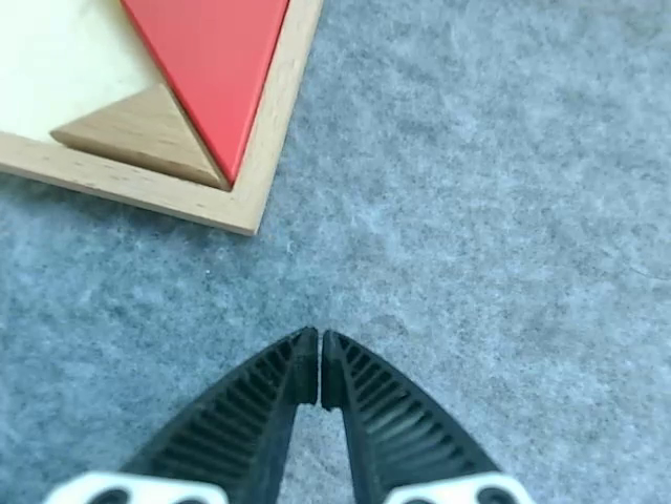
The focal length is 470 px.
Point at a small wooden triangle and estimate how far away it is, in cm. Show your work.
Position in the image: (143, 130)
Edge pixels: (138, 166), (160, 84)
Size in pixels = √((160 − 138)² + (166 − 84)²) = 85 px
Real size ≈ 2.5 cm
Distance = focal length × real size / size in pixels = 470 × 2.5 / 85 = 13.8 cm
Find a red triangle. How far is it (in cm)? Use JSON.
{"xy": [211, 46], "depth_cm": 14.2}
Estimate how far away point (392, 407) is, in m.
0.096
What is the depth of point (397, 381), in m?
0.104
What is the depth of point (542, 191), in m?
0.161
